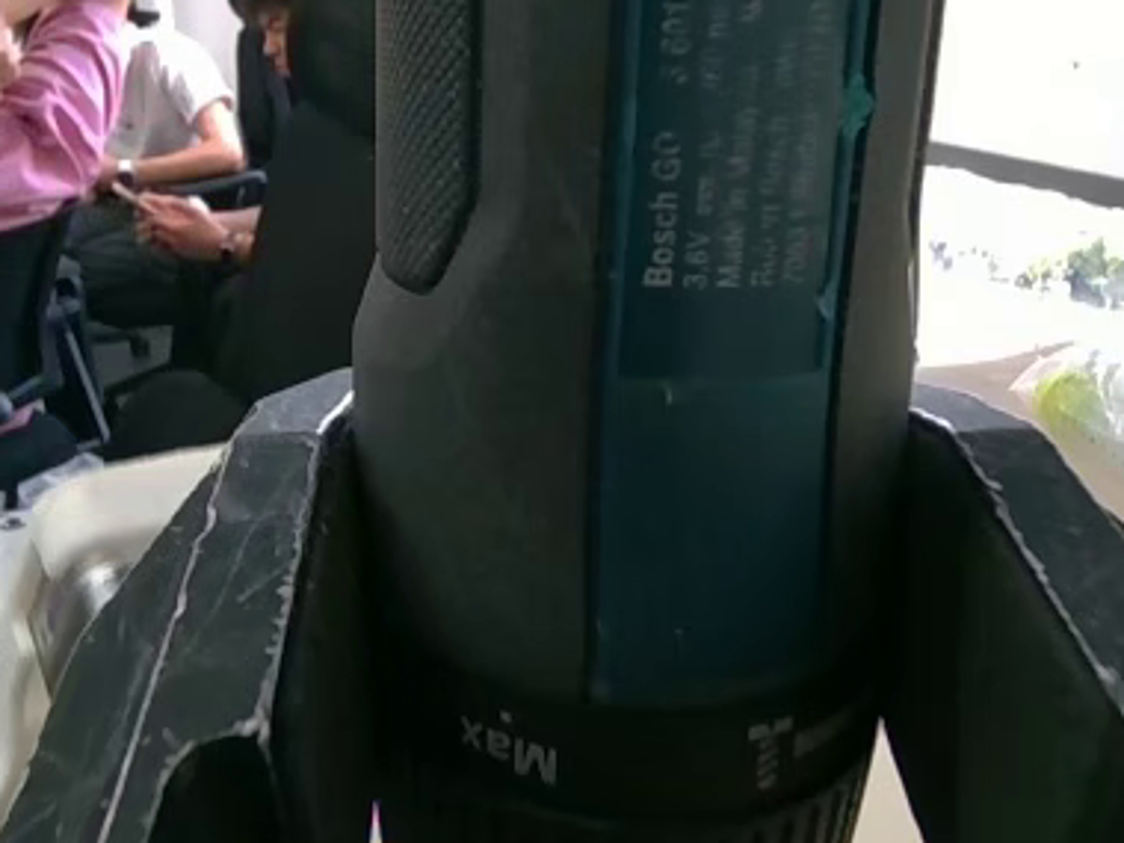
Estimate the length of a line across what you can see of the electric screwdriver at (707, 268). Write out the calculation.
Actual span ≈ 3.1 cm
Opposite edges: (379, 257), (911, 276)
Span in the image = sqrt((911 - 379)^2 + (276 - 257)^2) = 532 px
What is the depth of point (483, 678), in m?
0.073
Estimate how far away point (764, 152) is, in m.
0.061
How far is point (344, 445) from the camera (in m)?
0.077
